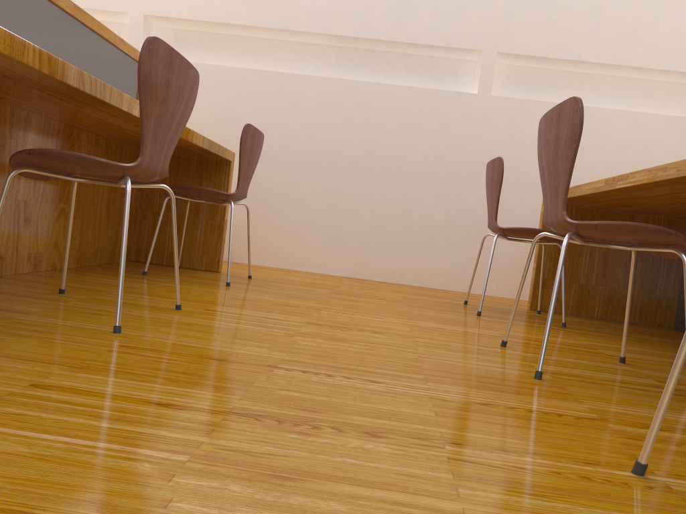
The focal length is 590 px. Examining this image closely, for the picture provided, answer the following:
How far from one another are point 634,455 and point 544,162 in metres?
0.91

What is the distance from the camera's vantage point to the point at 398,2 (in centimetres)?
361

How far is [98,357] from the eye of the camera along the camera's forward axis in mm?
1124

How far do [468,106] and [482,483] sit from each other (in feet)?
10.3

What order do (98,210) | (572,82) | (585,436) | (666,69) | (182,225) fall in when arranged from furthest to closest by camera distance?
1. (572,82)
2. (666,69)
3. (182,225)
4. (98,210)
5. (585,436)

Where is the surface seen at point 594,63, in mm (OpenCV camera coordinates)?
(1513, -1163, 3573)

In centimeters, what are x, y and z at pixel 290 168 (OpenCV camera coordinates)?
(-33, -55, 369)

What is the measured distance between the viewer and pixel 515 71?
12.4 ft

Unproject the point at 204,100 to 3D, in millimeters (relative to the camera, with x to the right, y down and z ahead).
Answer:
(-864, -981, 3710)

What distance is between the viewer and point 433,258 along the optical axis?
3.66 m

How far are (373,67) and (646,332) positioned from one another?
7.45 feet

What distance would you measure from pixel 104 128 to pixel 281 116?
159 centimetres

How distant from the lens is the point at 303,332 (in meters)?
1.65

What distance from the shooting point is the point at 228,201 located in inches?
101

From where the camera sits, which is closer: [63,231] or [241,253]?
[63,231]

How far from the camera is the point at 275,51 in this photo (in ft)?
12.8

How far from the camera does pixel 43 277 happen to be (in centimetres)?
206

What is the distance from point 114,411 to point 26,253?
4.90ft

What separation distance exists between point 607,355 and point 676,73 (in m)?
2.46

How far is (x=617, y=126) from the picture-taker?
140 inches

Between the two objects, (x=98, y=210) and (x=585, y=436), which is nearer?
(x=585, y=436)

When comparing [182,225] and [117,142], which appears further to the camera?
[182,225]

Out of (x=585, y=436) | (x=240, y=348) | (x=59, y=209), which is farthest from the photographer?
(x=59, y=209)
